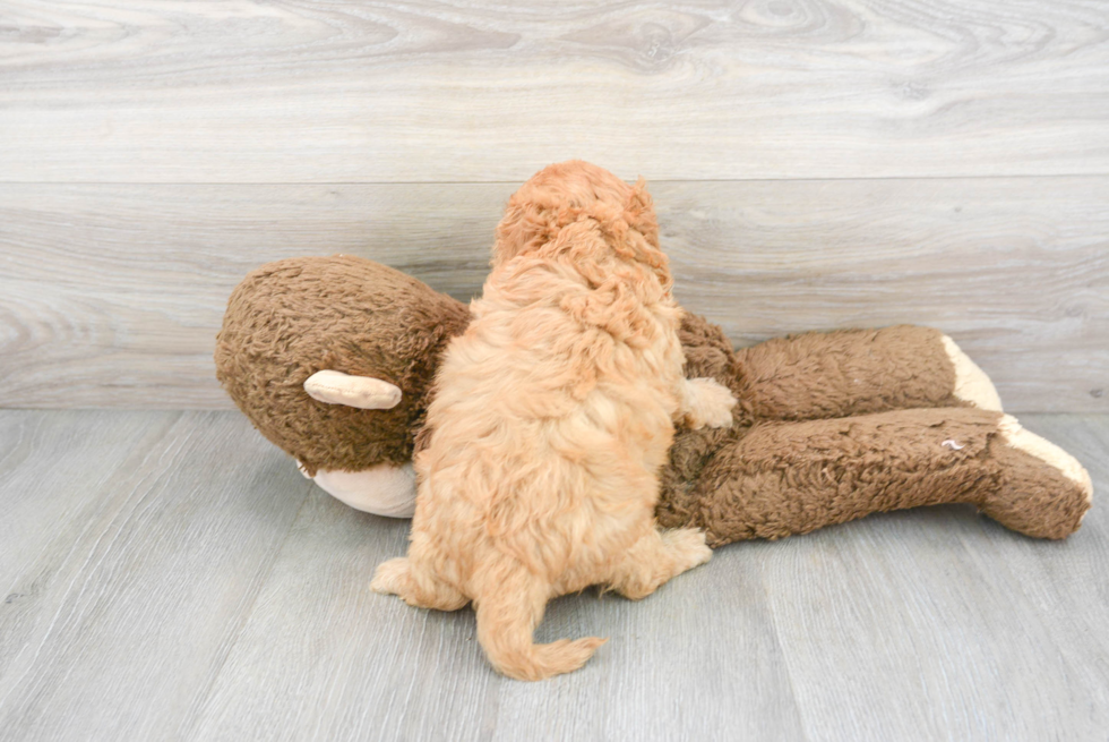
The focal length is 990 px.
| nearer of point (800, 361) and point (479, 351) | point (479, 351) |
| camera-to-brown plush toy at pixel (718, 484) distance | 0.635 metres |
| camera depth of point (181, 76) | 0.679 metres |
